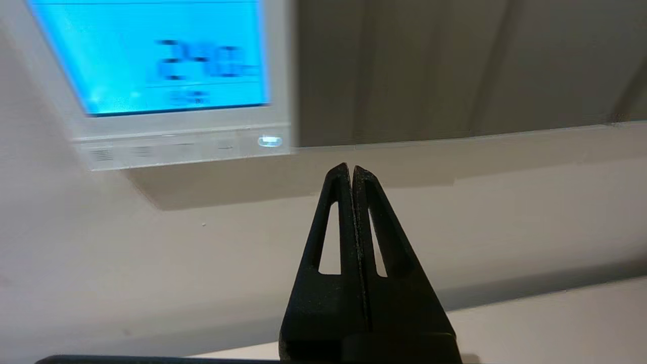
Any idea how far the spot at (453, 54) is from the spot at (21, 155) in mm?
193
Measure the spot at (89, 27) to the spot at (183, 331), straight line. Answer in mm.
245
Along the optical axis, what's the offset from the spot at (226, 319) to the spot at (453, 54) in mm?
-138
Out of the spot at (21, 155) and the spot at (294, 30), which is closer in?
spot at (294, 30)
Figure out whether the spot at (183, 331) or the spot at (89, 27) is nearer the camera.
spot at (89, 27)
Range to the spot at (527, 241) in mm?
278
